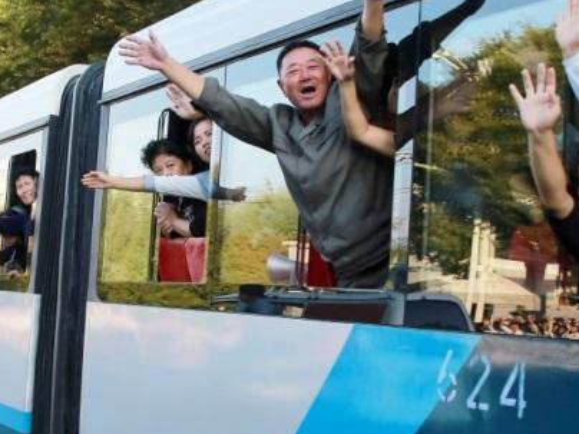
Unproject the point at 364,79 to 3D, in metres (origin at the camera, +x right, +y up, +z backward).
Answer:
(0.29, 0.52, -4.44)

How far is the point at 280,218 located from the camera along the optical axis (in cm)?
497

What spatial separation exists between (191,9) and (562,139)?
3.13 m

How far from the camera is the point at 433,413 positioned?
3846 mm

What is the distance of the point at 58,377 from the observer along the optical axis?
7.27 metres

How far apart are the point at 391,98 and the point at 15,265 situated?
174 inches

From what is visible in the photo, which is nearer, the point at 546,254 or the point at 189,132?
the point at 546,254

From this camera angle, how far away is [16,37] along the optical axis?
19352 millimetres

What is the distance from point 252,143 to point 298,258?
630 millimetres

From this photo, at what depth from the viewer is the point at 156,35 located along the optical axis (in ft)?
21.5

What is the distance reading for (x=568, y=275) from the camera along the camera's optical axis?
11.3 ft

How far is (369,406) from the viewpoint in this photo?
418 cm

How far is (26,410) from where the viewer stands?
24.6 ft

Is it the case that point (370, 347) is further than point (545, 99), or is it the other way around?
point (370, 347)

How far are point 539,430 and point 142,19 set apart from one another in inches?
596

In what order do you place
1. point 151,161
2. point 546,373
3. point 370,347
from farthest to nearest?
point 151,161 > point 370,347 > point 546,373

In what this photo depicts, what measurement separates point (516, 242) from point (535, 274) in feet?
0.45

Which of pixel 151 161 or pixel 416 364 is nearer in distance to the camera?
pixel 416 364

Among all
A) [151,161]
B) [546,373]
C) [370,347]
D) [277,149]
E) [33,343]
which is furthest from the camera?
[33,343]

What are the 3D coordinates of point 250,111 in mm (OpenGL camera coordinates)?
(-175, 471, -5183)

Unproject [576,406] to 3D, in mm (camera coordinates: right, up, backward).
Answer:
(797, -524, -3322)

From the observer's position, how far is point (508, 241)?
145 inches

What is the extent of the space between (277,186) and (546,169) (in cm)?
168
